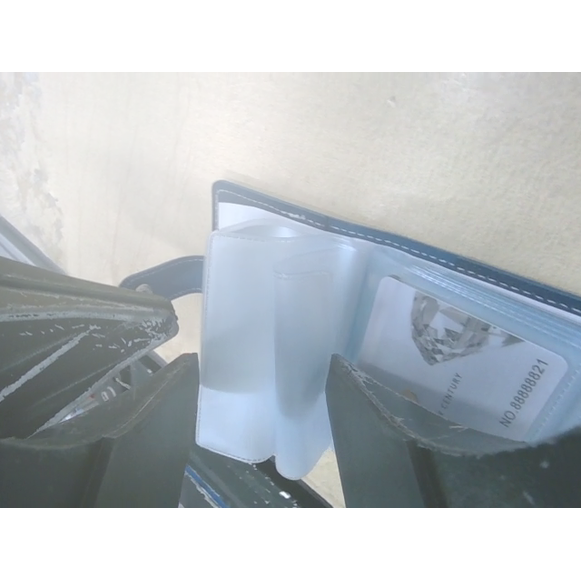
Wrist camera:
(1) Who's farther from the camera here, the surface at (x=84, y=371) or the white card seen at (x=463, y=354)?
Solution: the surface at (x=84, y=371)
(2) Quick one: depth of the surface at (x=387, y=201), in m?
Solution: ~0.131 m
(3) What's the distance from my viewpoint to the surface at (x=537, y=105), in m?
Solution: ~0.100 m
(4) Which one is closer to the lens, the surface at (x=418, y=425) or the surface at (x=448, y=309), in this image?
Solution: the surface at (x=418, y=425)
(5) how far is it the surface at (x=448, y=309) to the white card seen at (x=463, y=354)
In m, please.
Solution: ~0.014 m
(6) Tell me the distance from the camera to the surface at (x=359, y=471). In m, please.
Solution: ~0.095 m
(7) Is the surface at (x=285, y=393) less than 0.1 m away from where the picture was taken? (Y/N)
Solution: N
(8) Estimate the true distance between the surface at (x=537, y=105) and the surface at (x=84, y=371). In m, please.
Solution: ~0.166 m
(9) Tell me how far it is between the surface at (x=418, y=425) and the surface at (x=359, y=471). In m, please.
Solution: ~0.024 m
